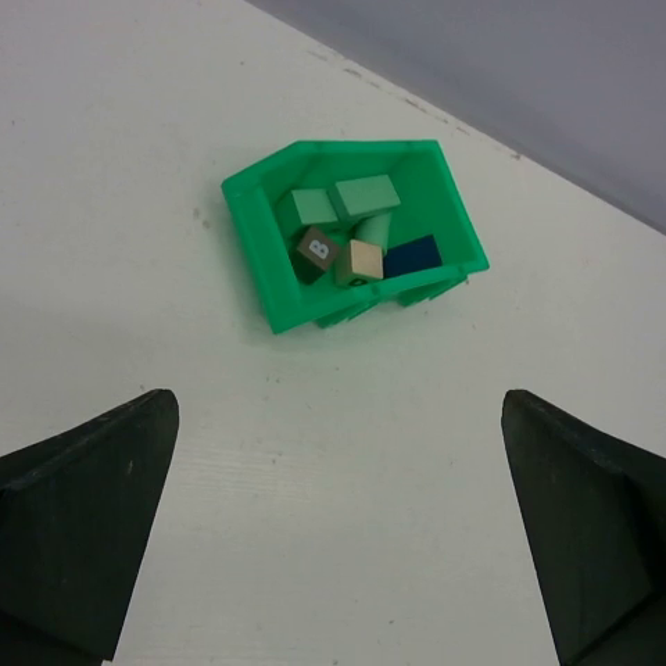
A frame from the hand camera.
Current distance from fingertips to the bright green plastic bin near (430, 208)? 34.5 centimetres away.
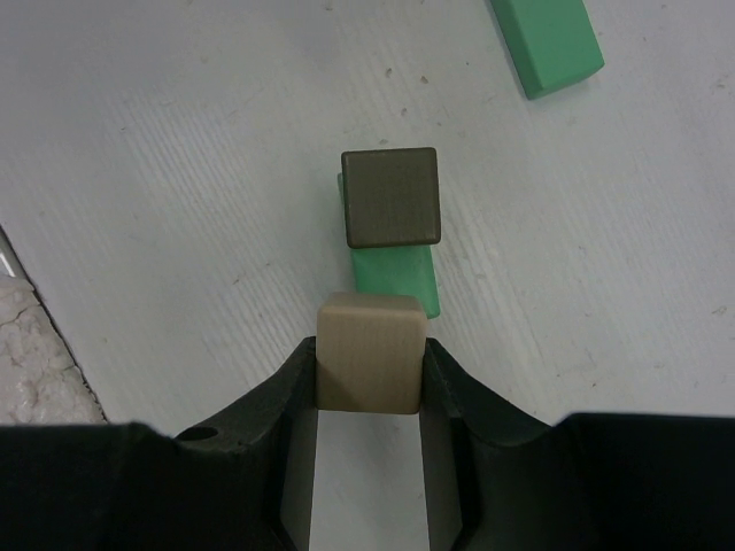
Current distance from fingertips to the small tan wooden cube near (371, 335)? 2.6 centimetres away.
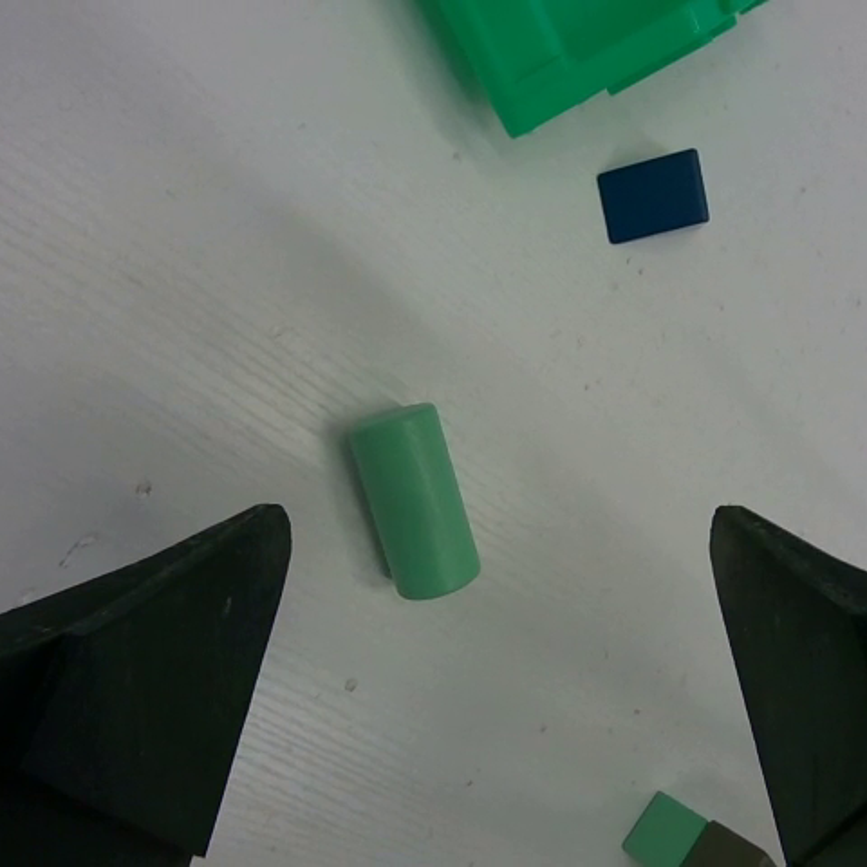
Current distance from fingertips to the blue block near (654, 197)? 19.3 centimetres away.
